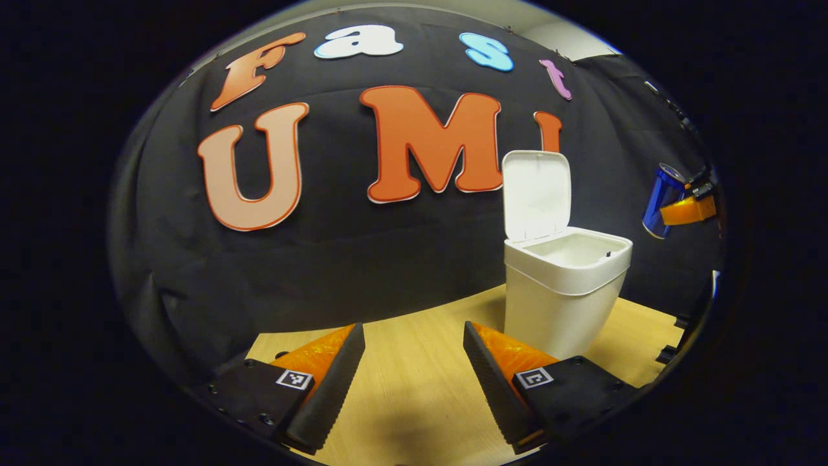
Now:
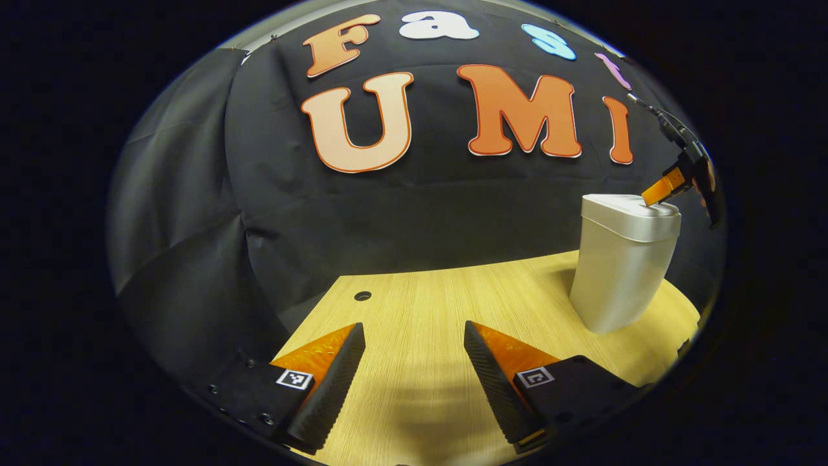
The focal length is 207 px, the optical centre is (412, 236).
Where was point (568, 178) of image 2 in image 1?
[491, 214]
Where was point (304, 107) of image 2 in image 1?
[199, 150]
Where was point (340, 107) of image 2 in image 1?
[231, 150]
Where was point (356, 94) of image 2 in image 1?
[248, 133]
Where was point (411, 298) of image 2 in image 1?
hidden
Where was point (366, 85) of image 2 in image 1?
[258, 122]
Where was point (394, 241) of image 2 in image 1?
[299, 302]
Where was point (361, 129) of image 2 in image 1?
[251, 178]
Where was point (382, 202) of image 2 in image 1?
[279, 262]
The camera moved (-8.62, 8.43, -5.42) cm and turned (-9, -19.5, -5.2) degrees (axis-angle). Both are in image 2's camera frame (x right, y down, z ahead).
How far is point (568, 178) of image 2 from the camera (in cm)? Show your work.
In image 1: (491, 214)
Lens distortion: too large to triangulate
Estimated depth ≈ 49.1 cm
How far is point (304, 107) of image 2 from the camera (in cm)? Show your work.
In image 1: (199, 150)
Lens distortion: too large to triangulate
Estimated depth ≈ 45.3 cm
